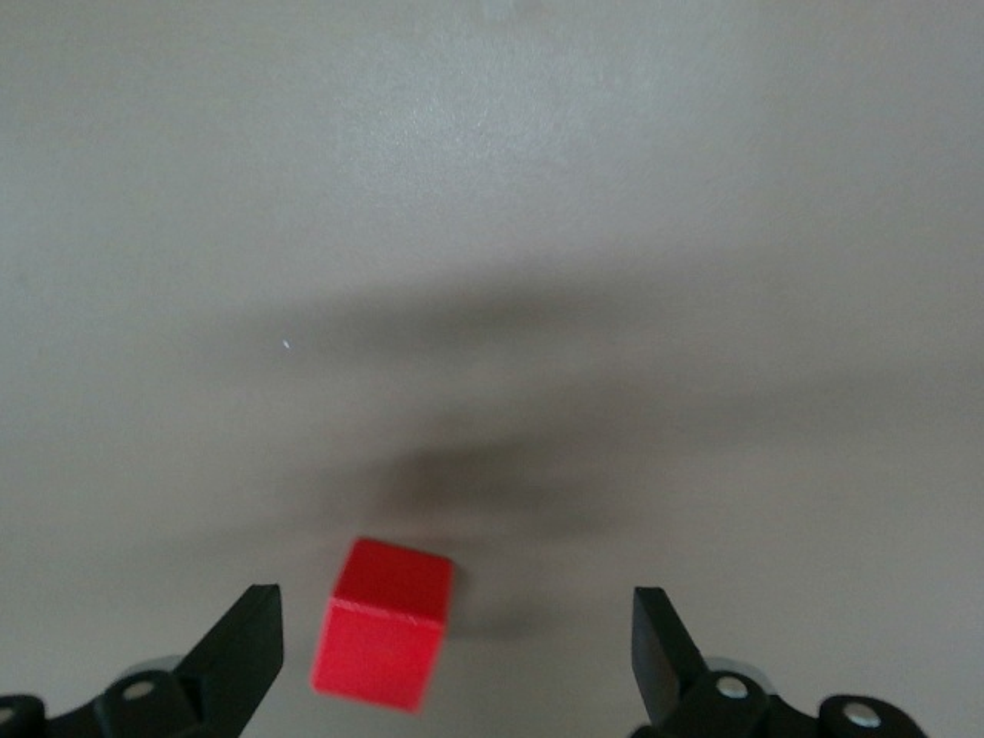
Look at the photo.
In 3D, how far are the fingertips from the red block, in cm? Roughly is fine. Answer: 8 cm
